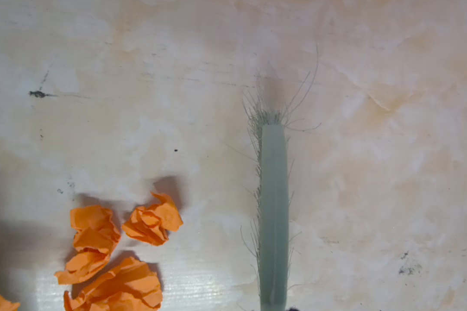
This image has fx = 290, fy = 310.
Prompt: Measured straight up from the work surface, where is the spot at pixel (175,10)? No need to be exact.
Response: 0 centimetres.

